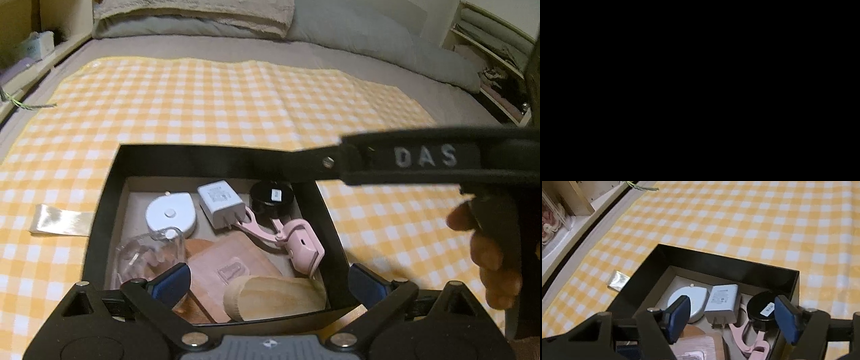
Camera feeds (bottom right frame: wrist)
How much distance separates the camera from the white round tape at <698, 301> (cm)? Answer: 28.7
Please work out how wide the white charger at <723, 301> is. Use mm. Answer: 38
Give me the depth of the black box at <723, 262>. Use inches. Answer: 10.8
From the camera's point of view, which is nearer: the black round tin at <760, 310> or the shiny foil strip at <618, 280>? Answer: black round tin
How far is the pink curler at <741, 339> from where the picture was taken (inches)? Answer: 9.3
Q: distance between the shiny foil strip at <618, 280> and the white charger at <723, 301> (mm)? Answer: 207
